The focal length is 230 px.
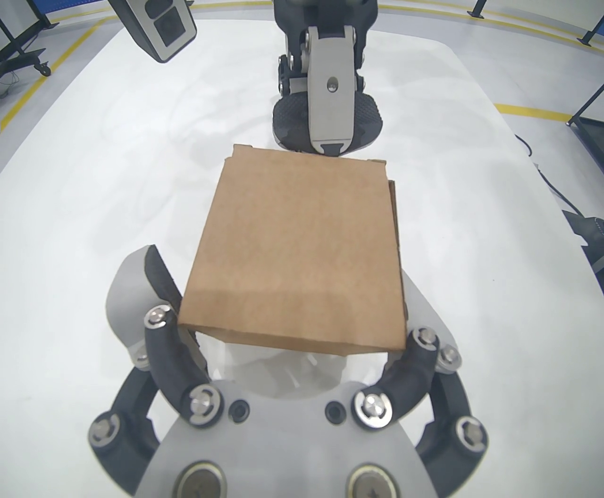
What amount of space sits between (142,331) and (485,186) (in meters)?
0.309

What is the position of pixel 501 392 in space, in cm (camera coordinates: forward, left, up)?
(13.8, -14.2, -9.3)

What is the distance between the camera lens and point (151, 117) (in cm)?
24.7

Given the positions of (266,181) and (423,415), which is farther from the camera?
(423,415)

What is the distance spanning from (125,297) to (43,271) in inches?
6.17

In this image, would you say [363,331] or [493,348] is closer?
[363,331]

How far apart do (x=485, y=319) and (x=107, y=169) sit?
1.156 ft

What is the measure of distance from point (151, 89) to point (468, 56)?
2412mm

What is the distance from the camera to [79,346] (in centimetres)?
14.1

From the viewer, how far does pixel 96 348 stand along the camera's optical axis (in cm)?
14.1

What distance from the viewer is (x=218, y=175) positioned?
0.696 feet

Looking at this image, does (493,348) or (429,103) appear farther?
(429,103)

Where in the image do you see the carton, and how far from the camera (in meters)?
(303, 245), 0.092 meters

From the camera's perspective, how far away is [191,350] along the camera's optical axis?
77 millimetres

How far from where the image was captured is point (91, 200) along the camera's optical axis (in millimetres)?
194

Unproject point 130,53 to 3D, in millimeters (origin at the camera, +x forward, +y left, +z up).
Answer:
(314, 241, 303)

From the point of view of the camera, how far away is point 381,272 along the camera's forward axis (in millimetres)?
89

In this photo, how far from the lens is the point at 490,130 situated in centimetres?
26.8
